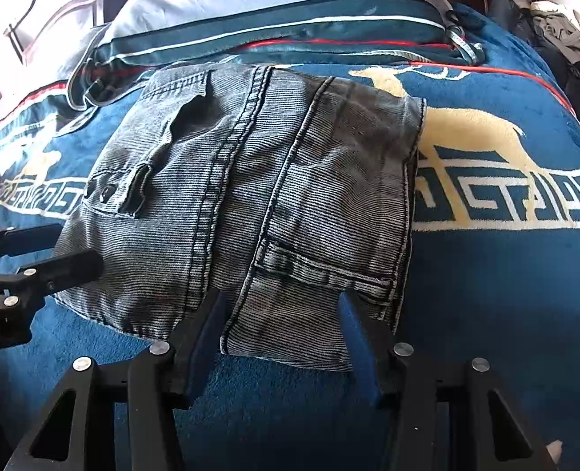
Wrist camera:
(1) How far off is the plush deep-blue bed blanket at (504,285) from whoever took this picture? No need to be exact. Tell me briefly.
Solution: About 12 centimetres.
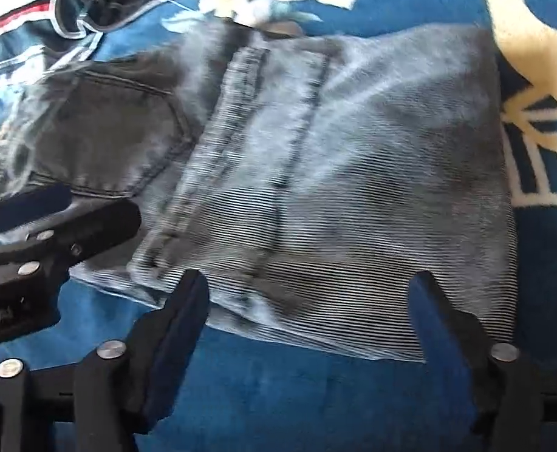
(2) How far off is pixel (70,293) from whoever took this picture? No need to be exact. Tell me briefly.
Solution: About 23 centimetres.
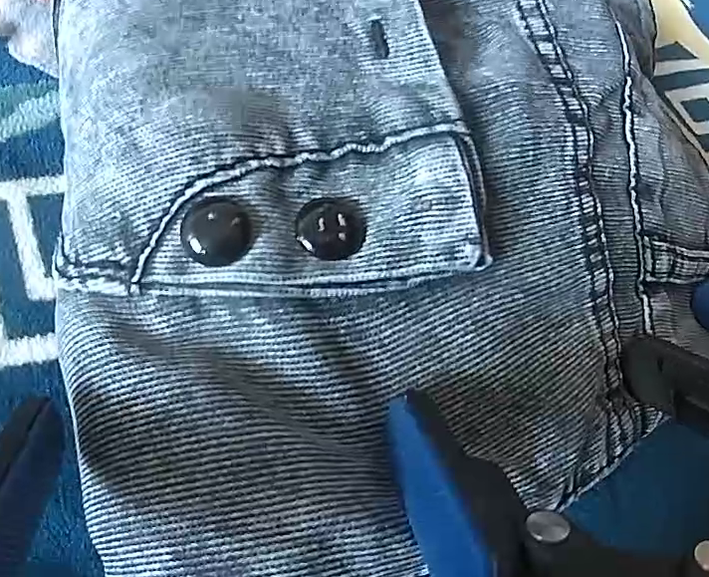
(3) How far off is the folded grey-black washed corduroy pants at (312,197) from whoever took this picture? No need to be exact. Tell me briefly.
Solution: About 12 centimetres.
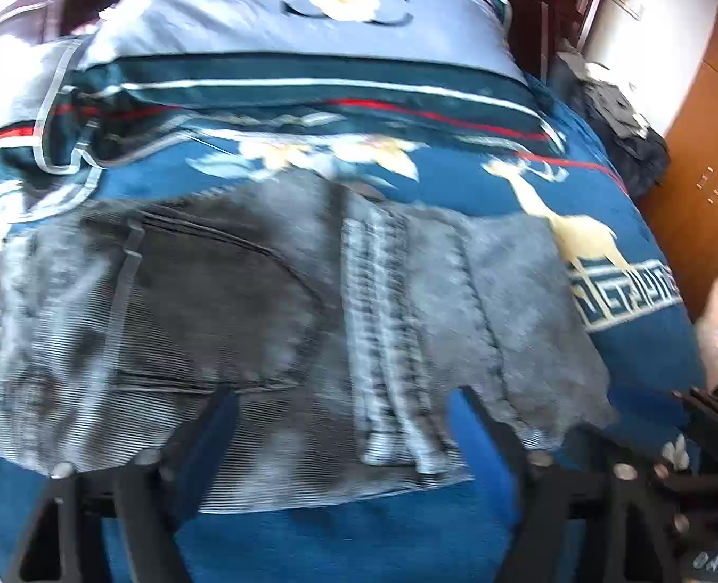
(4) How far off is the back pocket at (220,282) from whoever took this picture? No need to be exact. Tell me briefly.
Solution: About 18 centimetres.
